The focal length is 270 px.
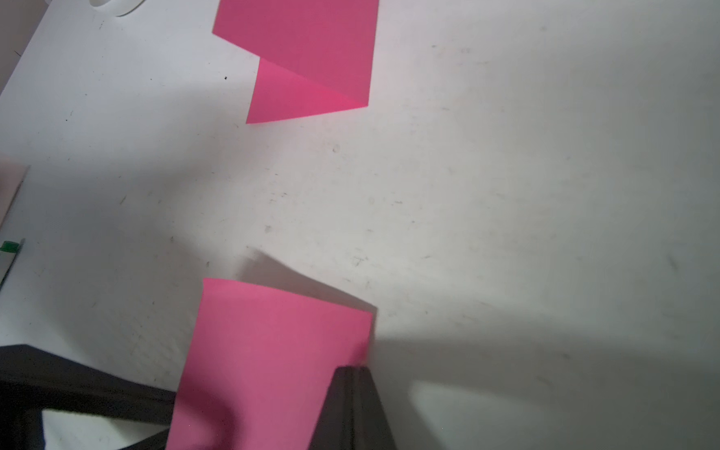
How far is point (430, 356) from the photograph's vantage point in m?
0.097

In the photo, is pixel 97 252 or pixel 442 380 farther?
pixel 97 252

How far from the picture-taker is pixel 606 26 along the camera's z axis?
103 millimetres

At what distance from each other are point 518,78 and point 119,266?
0.785ft

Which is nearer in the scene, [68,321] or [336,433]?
[336,433]

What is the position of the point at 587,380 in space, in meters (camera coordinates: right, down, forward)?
(0.065, 0.042, 0.081)

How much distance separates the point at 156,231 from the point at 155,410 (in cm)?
9.9

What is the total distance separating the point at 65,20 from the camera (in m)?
0.356

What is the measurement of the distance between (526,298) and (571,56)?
8.6 centimetres

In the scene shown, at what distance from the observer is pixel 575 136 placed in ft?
0.320

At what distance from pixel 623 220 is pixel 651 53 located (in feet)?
0.187

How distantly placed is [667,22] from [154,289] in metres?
0.252

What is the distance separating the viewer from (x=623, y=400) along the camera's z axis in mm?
78

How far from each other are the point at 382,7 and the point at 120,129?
0.224m

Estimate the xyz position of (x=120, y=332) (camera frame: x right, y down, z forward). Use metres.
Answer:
(-0.141, 0.059, 0.155)

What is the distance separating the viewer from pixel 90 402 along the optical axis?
0.099m

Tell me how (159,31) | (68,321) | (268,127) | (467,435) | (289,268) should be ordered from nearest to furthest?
(467,435), (289,268), (268,127), (68,321), (159,31)

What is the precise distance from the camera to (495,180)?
0.336ft

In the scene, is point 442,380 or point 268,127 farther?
point 268,127

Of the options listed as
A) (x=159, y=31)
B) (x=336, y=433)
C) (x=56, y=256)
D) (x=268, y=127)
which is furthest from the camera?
(x=159, y=31)

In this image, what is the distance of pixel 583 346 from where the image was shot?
83 mm

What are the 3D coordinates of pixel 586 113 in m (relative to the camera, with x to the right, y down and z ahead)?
(0.078, -0.036, 0.098)

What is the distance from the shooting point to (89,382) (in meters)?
0.101
